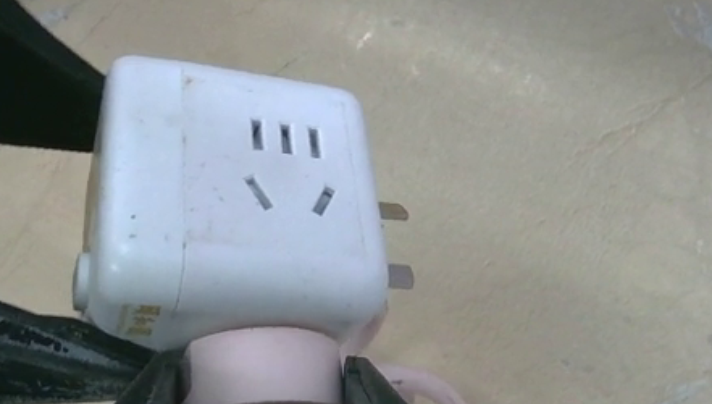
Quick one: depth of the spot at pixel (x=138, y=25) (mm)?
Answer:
Seen from the camera, the spot at pixel (x=138, y=25) lies at a depth of 350 millimetres.
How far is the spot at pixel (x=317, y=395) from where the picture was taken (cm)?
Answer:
The spot at pixel (x=317, y=395) lies at roughly 13.3 centimetres from the camera.
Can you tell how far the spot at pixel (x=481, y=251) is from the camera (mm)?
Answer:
The range from the camera to the spot at pixel (x=481, y=251) is 274 millimetres.
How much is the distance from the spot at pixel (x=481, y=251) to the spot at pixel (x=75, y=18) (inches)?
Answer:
In the real scene, the spot at pixel (x=481, y=251) and the spot at pixel (x=75, y=18) are separated by 9.7 inches, point to point.
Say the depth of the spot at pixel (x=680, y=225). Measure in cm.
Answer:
Measured from the camera, the spot at pixel (x=680, y=225) is 25.8 centimetres away.
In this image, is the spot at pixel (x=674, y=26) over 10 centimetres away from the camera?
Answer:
Yes.
